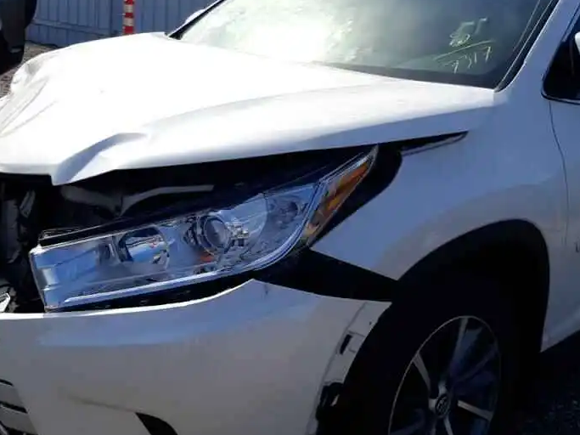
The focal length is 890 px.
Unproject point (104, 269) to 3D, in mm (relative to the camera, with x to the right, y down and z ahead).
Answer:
(-416, 118, 2020)

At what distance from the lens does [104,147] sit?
2.16 m

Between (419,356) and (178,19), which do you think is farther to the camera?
(178,19)

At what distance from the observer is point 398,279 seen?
2177 mm

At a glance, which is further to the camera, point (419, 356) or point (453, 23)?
point (453, 23)

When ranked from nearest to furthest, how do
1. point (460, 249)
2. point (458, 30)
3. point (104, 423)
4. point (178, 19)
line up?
point (104, 423) → point (460, 249) → point (458, 30) → point (178, 19)

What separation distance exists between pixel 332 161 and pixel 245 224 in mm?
274

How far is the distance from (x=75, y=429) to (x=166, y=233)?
0.48m

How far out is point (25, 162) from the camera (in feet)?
7.40

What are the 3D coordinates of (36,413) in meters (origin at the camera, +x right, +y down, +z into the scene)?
(-0.56, 0.44, 1.99)

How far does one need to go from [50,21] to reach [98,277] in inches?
638

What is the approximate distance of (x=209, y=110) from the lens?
233 cm

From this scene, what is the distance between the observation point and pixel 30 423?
6.72 feet

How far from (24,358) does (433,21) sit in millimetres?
1837

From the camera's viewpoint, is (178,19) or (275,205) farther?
(178,19)

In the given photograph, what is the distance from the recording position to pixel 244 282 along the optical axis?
6.46 feet

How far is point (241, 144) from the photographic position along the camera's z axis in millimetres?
2088

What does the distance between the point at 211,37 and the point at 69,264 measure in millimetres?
1879

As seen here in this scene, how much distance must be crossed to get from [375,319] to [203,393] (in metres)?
0.47

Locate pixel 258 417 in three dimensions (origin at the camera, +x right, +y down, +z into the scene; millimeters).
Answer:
(-71, 455, 2019)

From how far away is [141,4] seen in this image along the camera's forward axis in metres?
15.4

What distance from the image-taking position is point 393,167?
7.28 feet

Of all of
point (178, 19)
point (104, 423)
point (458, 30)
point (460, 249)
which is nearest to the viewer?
point (104, 423)
